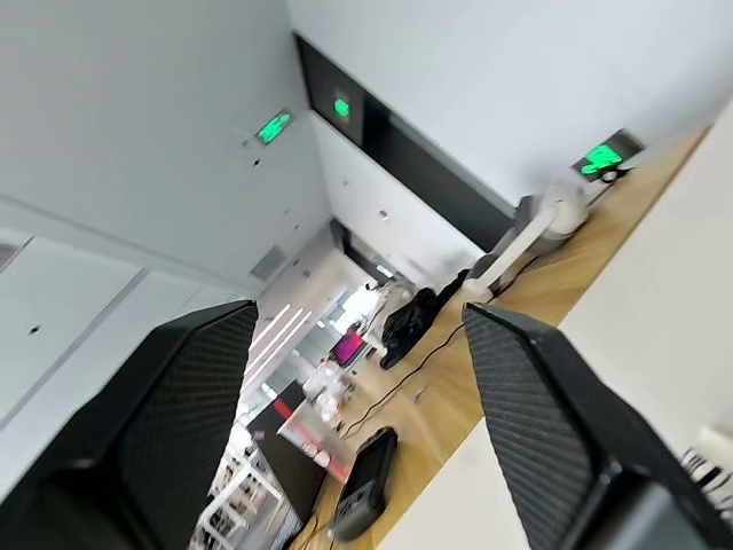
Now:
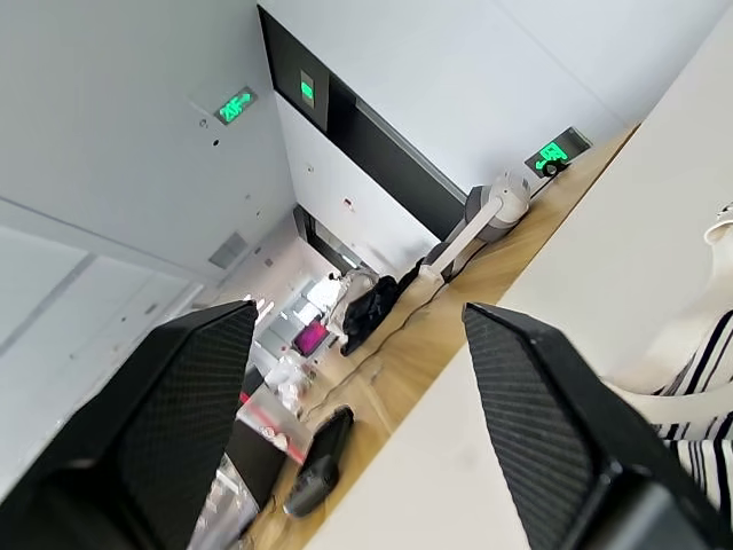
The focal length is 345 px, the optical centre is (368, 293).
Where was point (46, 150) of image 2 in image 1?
[105, 174]
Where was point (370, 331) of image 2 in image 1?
[411, 345]
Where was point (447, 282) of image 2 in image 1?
[495, 296]
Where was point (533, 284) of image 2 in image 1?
[600, 303]
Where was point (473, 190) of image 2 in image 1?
[522, 200]
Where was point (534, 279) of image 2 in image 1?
[600, 296]
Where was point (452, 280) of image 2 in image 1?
[502, 294]
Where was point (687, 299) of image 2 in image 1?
out of view
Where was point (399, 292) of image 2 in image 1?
[439, 305]
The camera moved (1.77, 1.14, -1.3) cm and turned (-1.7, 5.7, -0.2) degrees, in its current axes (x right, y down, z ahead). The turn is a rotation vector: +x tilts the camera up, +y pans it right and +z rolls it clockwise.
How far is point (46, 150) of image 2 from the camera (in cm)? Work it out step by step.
Same point in image 1: (105, 174)
Lens distortion: small
With the camera's turn undone = (105, 174) rotated by (1.7, -5.7, 0.2) degrees = (43, 150)
Disparity in x = 43 - 46 = -3 px, too small to triangulate
Depth by eye ≈ 179.0 cm
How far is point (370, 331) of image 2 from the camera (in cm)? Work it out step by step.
Same point in image 1: (411, 345)
Lens distortion: small
With the camera's turn undone = (411, 345) rotated by (1.7, -5.7, 0.2) degrees = (376, 334)
Disparity in x = 376 - 370 = 6 px, too small to triangulate
Depth by eye ≈ 121.4 cm
